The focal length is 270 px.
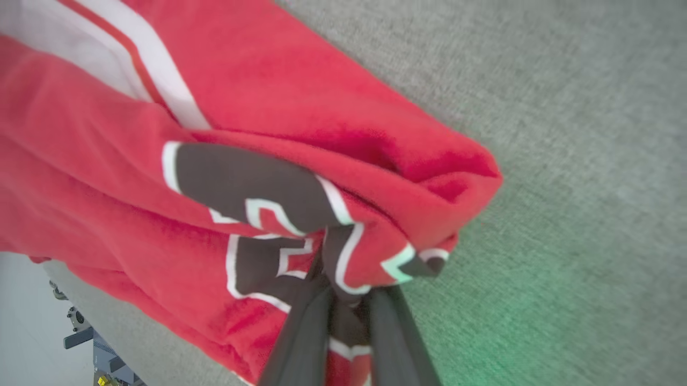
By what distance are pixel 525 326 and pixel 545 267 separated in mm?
23

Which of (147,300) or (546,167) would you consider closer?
(546,167)

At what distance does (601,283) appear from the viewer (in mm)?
83

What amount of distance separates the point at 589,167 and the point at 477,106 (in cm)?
4.0

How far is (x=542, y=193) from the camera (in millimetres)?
86

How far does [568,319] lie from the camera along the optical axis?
0.086 m

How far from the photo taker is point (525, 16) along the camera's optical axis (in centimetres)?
8.5

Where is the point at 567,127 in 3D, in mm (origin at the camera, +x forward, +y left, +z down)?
(83, -73, -21)

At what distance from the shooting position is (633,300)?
0.081 metres

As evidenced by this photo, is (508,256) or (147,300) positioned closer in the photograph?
(508,256)

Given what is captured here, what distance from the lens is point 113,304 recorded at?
6.30 inches

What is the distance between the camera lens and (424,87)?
3.64 inches

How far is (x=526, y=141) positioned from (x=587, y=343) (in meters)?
0.073

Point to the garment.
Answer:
(257, 161)

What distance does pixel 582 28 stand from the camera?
3.19 inches

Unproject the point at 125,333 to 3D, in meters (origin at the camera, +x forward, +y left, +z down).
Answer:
(0.160, 0.138, 0.091)

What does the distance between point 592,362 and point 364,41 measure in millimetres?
140
